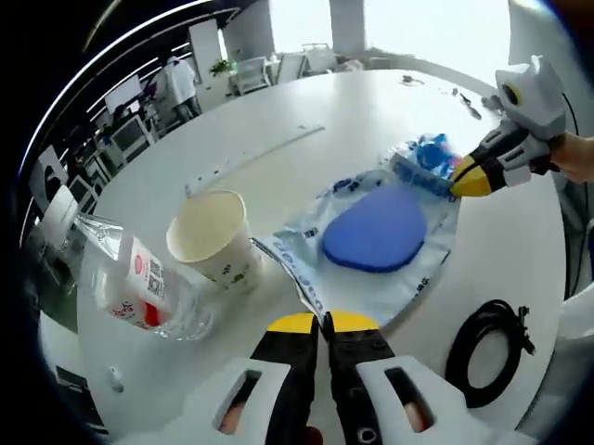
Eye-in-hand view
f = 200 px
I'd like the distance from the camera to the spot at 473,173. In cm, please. Approx. 14.7 cm.
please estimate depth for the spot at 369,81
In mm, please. Approx. 706 mm.
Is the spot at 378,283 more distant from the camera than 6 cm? Yes.
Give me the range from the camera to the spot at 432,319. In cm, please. Approx. 14.4 cm.
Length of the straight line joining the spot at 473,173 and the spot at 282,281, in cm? Approx. 22.4 cm.
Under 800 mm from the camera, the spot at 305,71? No.
